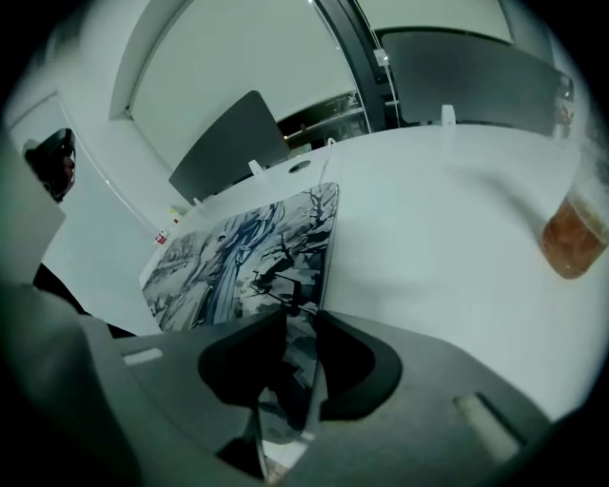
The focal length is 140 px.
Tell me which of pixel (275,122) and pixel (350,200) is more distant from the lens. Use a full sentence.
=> Of pixel (275,122) and pixel (350,200), the one sitting further away is pixel (275,122).
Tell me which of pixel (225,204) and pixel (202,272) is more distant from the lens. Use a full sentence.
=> Of pixel (225,204) and pixel (202,272), the one sitting further away is pixel (225,204).
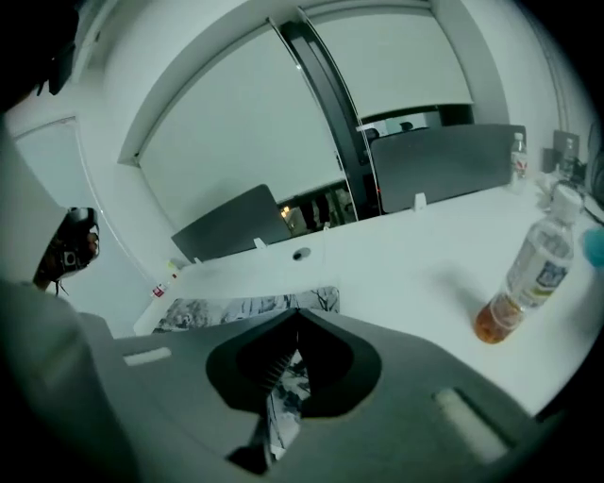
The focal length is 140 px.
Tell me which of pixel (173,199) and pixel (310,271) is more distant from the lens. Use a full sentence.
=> Of pixel (173,199) and pixel (310,271), the one sitting further away is pixel (173,199).
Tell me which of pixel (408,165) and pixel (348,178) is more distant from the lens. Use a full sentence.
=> Of pixel (408,165) and pixel (348,178), the one sitting further away is pixel (348,178).
